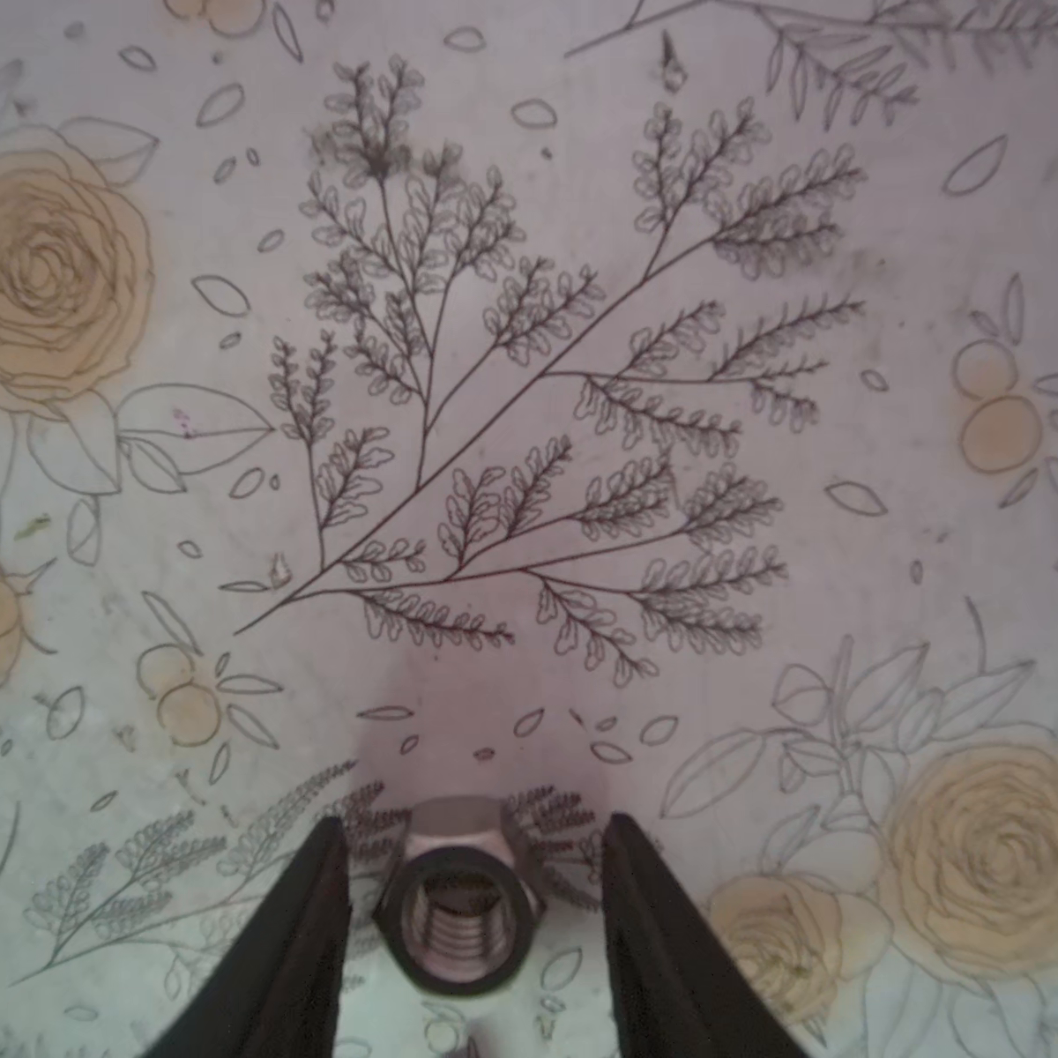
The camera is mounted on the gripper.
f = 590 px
1. More than 1 centimetre wide: is that true of the silver nut at (459, 912)? Yes or no?
yes
2. What distance is the silver nut at (459, 912) from the camera at, in centimeters? Leave out the unit.
10.1
